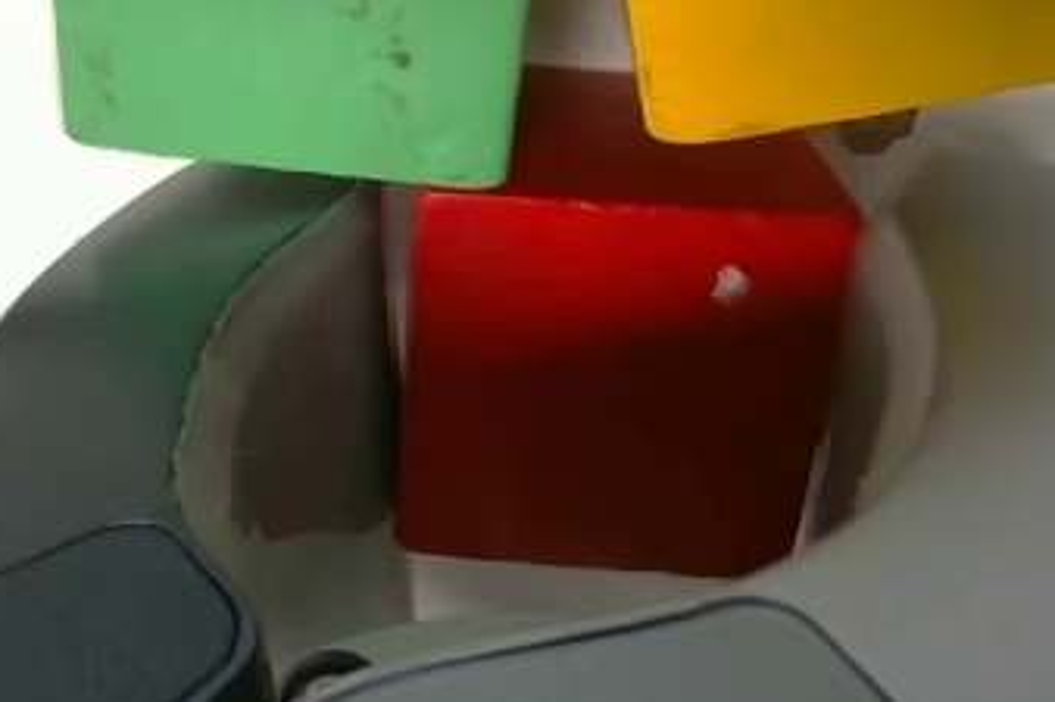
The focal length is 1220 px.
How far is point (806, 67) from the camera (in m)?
0.099
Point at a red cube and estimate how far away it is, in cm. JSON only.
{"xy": [625, 310], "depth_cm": 11.0}
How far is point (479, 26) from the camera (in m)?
0.098
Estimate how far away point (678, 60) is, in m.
0.100
